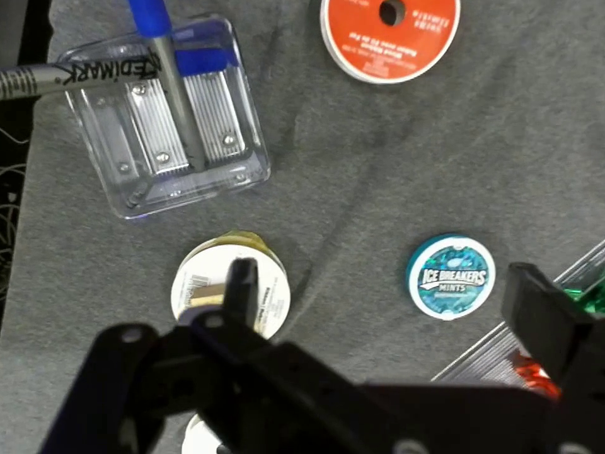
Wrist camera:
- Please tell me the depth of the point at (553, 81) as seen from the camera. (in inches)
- about 15.6 in
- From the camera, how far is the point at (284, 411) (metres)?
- about 0.085 m
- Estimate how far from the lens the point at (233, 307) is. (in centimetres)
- about 12.4 cm
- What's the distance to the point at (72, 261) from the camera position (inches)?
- about 15.1 in
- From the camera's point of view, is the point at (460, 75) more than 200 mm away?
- yes
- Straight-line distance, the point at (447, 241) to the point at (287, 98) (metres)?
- about 0.184 m
